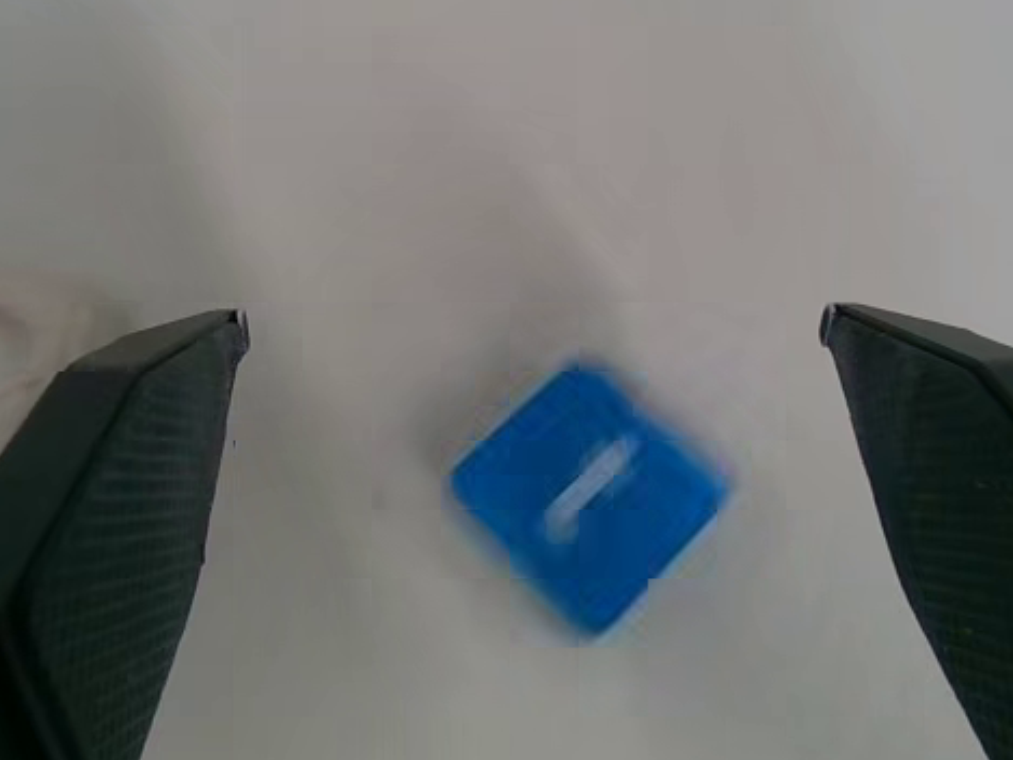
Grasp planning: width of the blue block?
approximately 3.1cm
